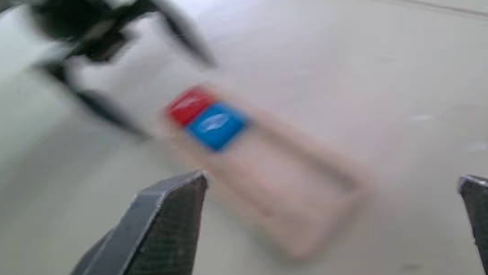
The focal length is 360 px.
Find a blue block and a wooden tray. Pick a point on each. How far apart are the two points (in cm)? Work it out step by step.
Blue block: at (218, 124), depth ≈ 23.6 cm
Wooden tray: at (291, 187), depth ≈ 19.8 cm
Offset across the image ≈ 6.0 cm
Depth offset = 23.6 - 19.8 = 3.8 cm
Distance = √(offset across the image² + depth offset²) = √(6.0² + 3.8²) = 7.1 cm
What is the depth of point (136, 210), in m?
0.073
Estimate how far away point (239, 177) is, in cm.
21.2
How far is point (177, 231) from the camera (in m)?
0.079
